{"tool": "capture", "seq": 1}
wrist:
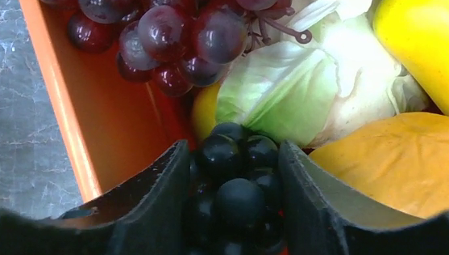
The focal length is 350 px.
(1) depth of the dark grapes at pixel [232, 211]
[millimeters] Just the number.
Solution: 120
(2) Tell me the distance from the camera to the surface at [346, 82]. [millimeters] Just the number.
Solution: 160
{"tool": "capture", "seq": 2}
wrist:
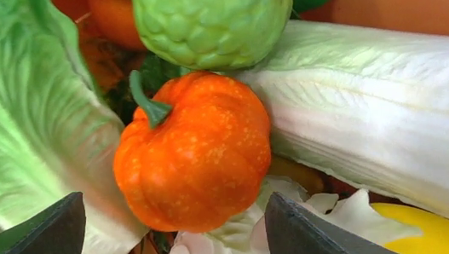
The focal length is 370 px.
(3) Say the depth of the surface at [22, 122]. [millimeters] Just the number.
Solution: 157
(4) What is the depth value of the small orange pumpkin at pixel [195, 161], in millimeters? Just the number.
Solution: 150
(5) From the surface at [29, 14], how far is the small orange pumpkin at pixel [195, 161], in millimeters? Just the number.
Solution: 106
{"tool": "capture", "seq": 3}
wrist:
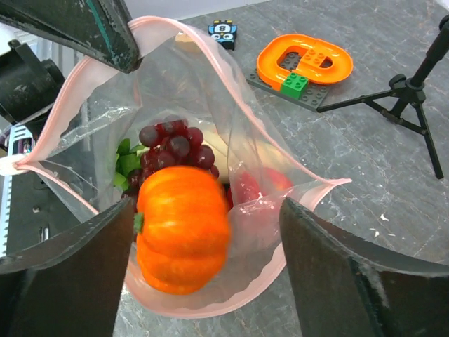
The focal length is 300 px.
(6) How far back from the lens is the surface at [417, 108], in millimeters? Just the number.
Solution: 412
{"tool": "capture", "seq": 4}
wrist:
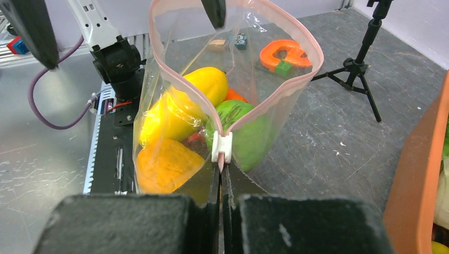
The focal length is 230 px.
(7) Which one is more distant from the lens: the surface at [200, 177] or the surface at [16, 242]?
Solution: surface at [16, 242]
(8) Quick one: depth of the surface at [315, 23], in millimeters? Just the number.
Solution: 733
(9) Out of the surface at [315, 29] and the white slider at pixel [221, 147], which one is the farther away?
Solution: surface at [315, 29]
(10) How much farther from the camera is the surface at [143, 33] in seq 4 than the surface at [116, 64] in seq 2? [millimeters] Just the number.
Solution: 501
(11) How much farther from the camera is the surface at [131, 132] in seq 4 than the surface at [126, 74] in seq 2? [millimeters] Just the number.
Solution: 220
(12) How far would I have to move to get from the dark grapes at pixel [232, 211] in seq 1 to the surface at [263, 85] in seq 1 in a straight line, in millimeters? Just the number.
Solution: 62
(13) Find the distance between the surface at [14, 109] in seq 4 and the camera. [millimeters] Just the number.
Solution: 561
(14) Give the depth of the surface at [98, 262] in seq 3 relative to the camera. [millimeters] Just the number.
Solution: 97
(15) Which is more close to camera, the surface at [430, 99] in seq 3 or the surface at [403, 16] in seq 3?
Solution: surface at [430, 99] in seq 3
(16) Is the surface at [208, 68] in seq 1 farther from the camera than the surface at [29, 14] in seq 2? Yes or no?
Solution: no
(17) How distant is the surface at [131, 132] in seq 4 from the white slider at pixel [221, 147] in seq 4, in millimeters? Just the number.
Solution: 417
